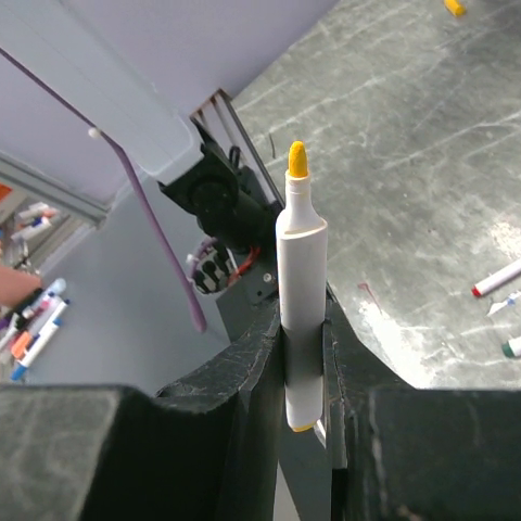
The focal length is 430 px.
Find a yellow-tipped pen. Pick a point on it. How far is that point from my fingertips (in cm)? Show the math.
Where the fingertips would meet: pixel (304, 311), depth: about 14.9 cm
Yellow-tipped pen: pixel (301, 261), depth: about 10.7 cm
Forward = object depth - fingertip depth = 10.7 - 14.9 = -4.2 cm
Right of the fingertips: about 0.1 cm
Down from the fingertips: about -1.8 cm
Total distance = sqrt(forward^2 + right^2 + down^2) = sqrt((-4.2)^2 + 0.1^2 + (-1.8)^2) = 4.6 cm
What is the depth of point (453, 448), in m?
0.031
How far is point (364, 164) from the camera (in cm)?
48.3
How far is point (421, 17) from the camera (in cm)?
52.2
